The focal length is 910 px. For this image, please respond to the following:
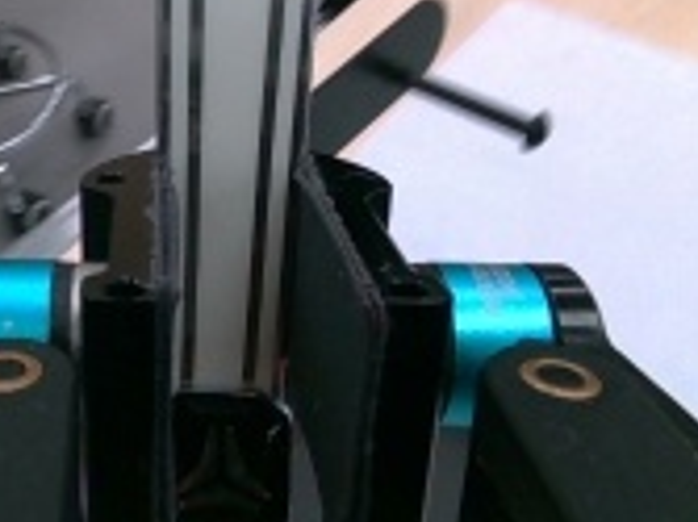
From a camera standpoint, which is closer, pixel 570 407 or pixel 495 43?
pixel 570 407

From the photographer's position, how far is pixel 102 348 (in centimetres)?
8.0

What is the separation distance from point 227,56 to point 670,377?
1.150ft

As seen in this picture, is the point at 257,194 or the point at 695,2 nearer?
the point at 257,194

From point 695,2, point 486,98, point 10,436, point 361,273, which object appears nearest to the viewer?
point 10,436

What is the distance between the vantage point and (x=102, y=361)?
80 mm

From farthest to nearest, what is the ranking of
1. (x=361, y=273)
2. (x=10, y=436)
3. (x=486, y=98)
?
1. (x=486, y=98)
2. (x=361, y=273)
3. (x=10, y=436)

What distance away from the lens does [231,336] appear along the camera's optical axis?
99 mm

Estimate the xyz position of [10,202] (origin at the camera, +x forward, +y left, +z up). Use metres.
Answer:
(1.183, 0.463, 0.078)

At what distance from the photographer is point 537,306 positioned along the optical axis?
0.087 meters

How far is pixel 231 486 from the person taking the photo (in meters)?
0.105

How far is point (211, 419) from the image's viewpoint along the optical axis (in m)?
0.102

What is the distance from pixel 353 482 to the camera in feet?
0.278

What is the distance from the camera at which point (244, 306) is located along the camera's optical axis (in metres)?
0.098

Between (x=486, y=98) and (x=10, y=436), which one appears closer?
(x=10, y=436)

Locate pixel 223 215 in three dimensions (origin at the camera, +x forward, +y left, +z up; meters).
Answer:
(0.094, 0.013, 0.005)

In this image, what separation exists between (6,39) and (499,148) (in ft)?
3.389

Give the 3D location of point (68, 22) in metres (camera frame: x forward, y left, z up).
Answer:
(1.456, 0.470, 0.404)

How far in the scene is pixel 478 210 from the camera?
0.455 metres

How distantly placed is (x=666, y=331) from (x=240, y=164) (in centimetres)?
35.6

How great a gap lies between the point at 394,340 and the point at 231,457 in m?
0.034

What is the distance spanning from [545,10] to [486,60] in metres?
0.052
